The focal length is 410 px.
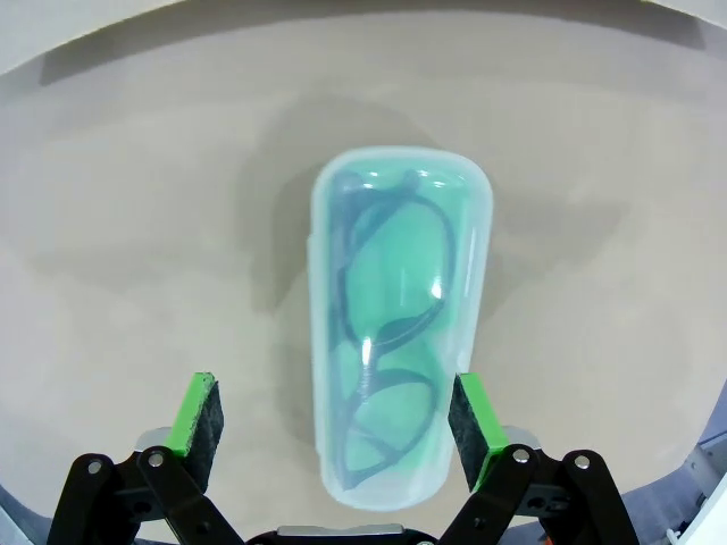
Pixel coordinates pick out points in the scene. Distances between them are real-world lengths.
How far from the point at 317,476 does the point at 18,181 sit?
21.8 centimetres

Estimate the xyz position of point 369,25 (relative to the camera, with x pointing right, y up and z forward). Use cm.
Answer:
(0.2, 9.1, 12.8)

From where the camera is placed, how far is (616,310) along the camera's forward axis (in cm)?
17.5

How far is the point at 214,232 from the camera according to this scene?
0.507ft

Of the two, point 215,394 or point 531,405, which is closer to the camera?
point 215,394

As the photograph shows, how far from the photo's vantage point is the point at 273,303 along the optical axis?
16.7 centimetres

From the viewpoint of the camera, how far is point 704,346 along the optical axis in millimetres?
189

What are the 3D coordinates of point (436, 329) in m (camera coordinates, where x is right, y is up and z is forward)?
(0.030, -0.020, 0.167)

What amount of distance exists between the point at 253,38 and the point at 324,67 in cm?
2.9

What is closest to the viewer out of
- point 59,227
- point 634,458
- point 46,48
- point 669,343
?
point 46,48

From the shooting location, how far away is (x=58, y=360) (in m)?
0.18

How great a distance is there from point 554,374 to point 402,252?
104 mm

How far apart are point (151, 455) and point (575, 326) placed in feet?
0.59

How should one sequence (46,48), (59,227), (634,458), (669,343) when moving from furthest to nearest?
(634,458), (669,343), (59,227), (46,48)

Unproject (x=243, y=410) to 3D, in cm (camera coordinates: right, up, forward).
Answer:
(-5.9, -6.4, 18.9)

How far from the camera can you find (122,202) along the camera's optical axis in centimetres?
14.8

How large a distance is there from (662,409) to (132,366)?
31.1 centimetres

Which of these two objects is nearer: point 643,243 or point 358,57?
point 358,57

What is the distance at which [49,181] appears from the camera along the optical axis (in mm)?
142

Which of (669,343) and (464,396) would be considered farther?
(669,343)

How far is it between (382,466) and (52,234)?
195 mm

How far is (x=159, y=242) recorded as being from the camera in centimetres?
15.5

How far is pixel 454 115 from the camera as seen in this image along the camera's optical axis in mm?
141
